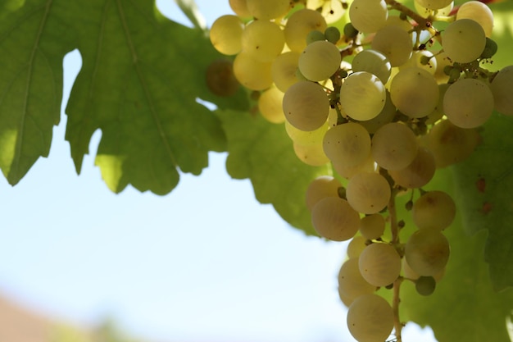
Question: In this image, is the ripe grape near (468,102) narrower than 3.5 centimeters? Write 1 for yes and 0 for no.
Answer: 1

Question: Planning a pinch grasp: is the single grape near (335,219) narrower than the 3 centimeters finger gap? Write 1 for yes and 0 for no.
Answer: 1

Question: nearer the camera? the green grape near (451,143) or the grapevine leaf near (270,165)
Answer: the green grape

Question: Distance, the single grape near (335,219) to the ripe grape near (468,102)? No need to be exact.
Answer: 5 centimeters

